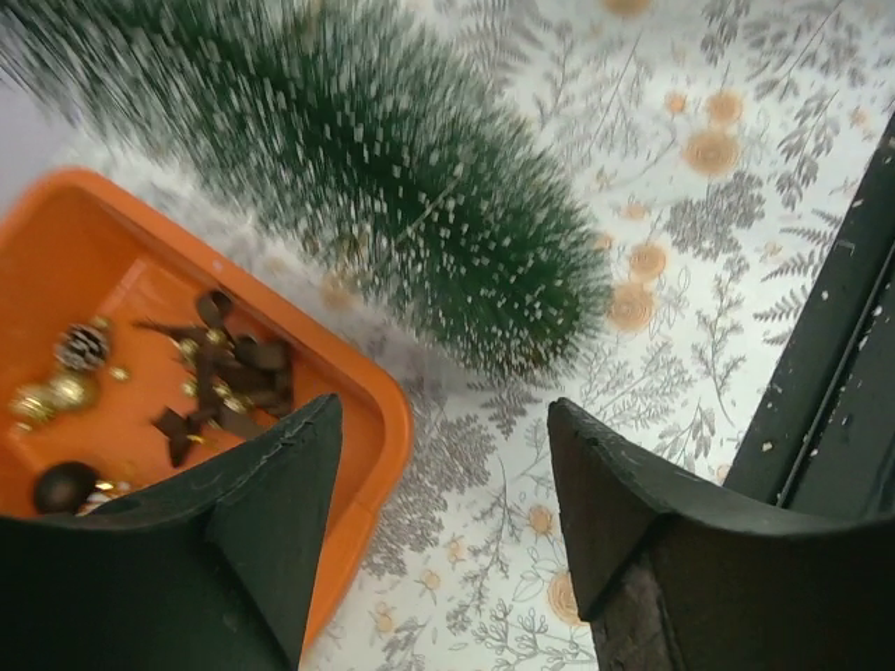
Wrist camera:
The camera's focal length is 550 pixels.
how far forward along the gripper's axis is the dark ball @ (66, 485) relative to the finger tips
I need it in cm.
10.6 centimeters.
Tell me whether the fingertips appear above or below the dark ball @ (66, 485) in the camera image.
The fingertips appear above the dark ball @ (66, 485) in the camera image.
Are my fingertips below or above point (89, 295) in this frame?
In the frame, the fingertips are below point (89, 295).
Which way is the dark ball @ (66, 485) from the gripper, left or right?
Left, no doubt.
